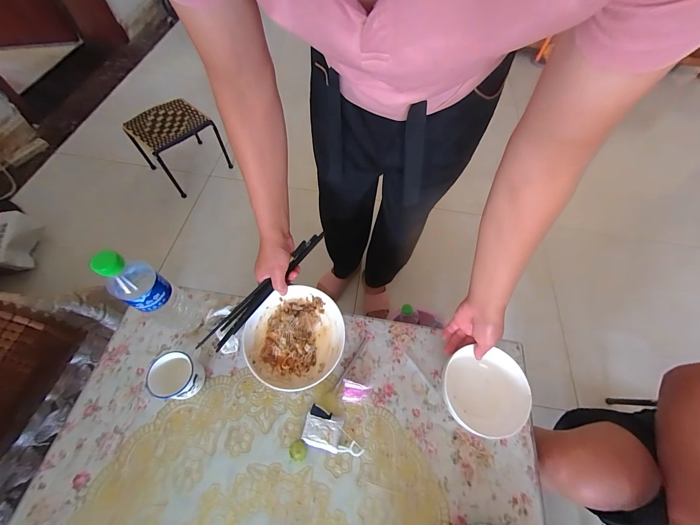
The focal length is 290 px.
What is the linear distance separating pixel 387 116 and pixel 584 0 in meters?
0.35

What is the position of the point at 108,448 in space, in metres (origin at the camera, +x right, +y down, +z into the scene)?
(-0.399, 0.307, 0.487)

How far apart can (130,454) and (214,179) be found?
1.31m

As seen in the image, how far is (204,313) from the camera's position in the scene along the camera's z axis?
1.905 ft

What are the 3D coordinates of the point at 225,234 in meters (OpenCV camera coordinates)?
(-0.580, -0.128, 1.375)

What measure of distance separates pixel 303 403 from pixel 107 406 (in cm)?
34.3

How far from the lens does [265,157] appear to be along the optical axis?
436mm

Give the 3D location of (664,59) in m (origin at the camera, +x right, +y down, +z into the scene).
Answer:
(0.210, -0.135, 0.197)

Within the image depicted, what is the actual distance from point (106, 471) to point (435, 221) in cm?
101.2

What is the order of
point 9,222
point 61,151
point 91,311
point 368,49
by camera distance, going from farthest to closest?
point 61,151, point 9,222, point 91,311, point 368,49

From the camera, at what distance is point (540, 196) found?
34.0 cm

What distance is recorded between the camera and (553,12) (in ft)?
0.62

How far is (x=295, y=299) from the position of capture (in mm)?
547

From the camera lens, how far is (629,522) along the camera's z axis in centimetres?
56.3

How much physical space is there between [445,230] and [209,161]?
1433mm

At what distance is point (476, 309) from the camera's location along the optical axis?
0.47 m

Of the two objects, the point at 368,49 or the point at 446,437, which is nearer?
the point at 368,49

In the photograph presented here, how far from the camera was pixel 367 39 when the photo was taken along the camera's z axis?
24.1cm

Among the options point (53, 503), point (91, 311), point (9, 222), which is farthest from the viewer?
point (9, 222)

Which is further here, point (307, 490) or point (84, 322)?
point (84, 322)

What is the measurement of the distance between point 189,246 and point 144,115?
631mm

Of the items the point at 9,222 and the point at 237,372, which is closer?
the point at 237,372

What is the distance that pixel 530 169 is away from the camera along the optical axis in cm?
33.1
